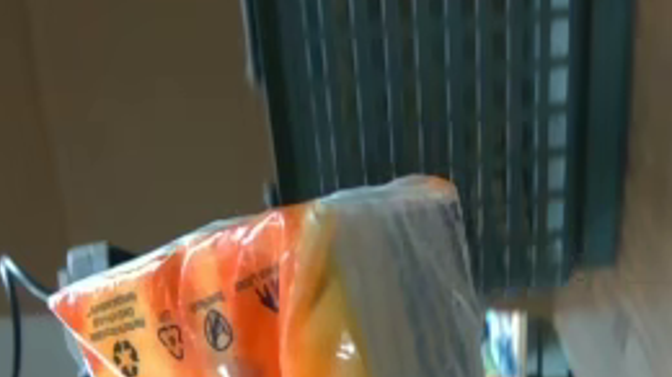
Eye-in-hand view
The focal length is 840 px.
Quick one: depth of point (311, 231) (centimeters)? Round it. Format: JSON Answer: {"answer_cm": 9}
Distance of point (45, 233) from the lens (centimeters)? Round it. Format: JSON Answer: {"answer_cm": 106}
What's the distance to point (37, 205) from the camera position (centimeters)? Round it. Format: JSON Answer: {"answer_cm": 105}
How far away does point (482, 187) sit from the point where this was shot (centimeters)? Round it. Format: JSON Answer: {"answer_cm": 67}
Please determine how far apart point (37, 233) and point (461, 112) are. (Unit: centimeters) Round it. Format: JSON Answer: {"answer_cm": 63}
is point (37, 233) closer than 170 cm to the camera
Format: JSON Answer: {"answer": true}
